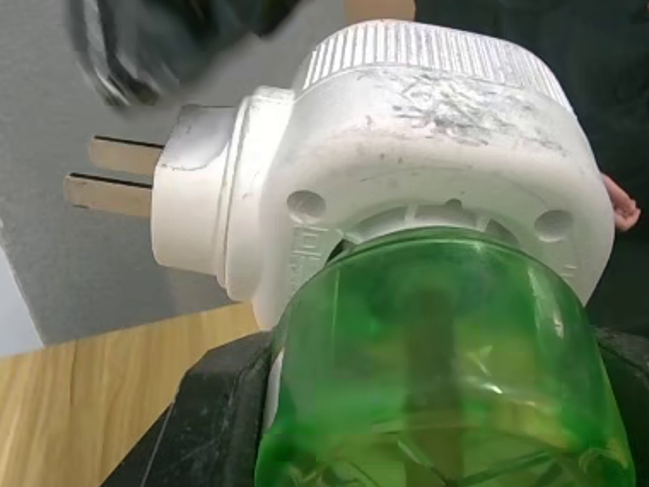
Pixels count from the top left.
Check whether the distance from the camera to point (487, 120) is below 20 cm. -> yes
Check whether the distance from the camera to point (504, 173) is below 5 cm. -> no
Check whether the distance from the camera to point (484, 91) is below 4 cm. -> no
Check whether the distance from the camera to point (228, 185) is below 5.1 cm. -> no
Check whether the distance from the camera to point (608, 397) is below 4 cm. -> no
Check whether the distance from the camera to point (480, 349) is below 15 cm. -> yes
